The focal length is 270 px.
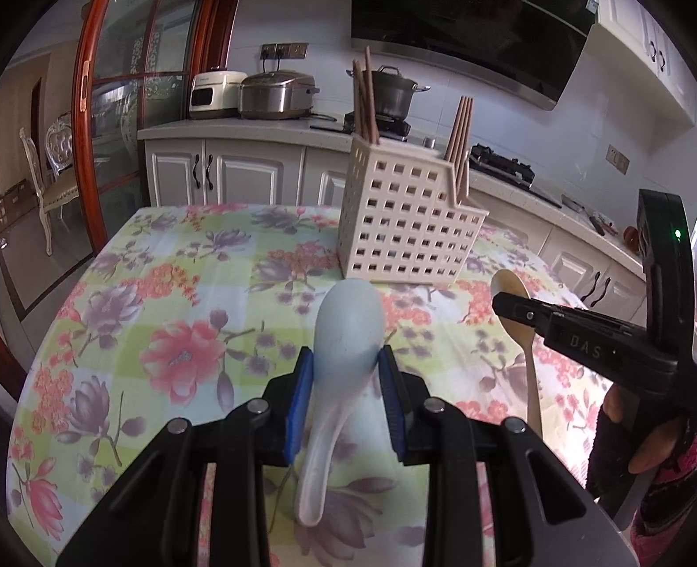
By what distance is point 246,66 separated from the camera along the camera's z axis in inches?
40.07

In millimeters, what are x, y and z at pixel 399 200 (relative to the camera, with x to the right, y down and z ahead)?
(47, -77, 240)

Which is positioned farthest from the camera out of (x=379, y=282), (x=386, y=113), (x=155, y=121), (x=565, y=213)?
(x=155, y=121)

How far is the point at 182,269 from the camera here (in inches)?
10.46

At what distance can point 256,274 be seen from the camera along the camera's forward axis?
282 mm

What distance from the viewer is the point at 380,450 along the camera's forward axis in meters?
0.16

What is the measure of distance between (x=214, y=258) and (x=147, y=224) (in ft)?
0.56

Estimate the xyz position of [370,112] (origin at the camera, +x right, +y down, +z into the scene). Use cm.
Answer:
(2.3, -18.2, 24.8)

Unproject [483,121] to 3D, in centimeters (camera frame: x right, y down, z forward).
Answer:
(60.0, -71.9, 94.3)

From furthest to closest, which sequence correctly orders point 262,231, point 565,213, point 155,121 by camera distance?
point 155,121 > point 565,213 > point 262,231

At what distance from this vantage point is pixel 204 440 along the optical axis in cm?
6.2

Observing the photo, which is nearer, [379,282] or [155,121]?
[379,282]

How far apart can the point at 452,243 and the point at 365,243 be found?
10.2cm

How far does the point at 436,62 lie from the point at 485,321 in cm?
109.0

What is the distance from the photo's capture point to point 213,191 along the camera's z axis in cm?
84.4

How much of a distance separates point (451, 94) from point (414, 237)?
3.550 feet

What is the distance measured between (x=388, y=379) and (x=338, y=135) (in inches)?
27.10

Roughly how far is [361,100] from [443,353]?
27.7 cm

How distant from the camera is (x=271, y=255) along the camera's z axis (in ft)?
1.03

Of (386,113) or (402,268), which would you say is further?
(386,113)

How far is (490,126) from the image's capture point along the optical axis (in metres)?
0.95

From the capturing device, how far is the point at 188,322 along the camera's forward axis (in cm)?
21.2
